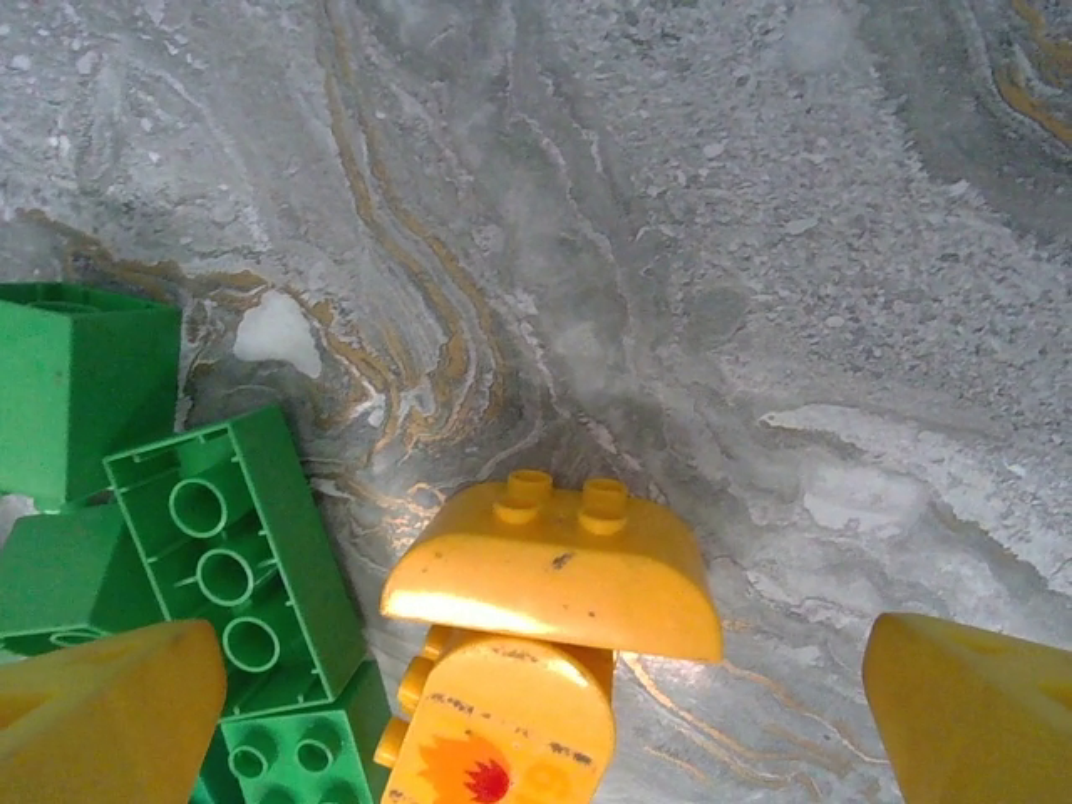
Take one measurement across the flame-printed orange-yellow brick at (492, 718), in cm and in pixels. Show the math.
Physical span ≈ 3.9 cm
Opposite edges: (412, 718), (612, 718)
Span in the image = 612 − 412 = 200 px
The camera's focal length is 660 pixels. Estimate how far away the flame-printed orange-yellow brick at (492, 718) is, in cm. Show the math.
Distance = focal length × physical span ÷ span in the image = 660 × 3.9 ÷ 200 = 12.9 cm
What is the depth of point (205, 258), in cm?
14.8
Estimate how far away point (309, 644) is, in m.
0.136
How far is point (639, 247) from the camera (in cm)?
13.5
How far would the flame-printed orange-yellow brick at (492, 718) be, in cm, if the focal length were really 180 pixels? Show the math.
Distance = focal length × physical span ÷ span in the image = 180 × 3.9 ÷ 200 = 3.5 cm
